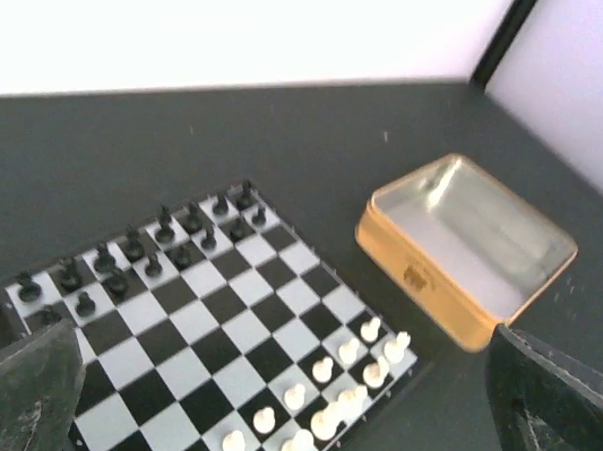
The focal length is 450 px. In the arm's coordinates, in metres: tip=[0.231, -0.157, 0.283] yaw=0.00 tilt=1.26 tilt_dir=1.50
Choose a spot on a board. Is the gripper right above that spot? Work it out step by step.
Board: pixel (204, 343)
Where the gripper would land: below the image
Gap right in the image ≈ -0.013 m
Gap up in the image ≈ 0.136 m
Image right, in the arm's axes = (cos(yaw), sin(yaw)) = (cos(0.00), sin(0.00)) = (1.000, 0.000)
Image up, in the arm's axes = (-sin(yaw), cos(yaw)) = (0.000, 1.000)
Move = gap right * image right + gap up * image up = -0.013 * (1.000, 0.000) + 0.136 * (0.000, 1.000) = (-0.013, 0.136) m
Goal = tip + move = (0.231, -0.157) + (-0.013, 0.136) = (0.218, -0.021) m
Length of the move = sqrt((-0.013)^2 + 0.136^2) = 0.137 m
Lined up (within 0.02 m)? 0.137 >= 0.02, so no
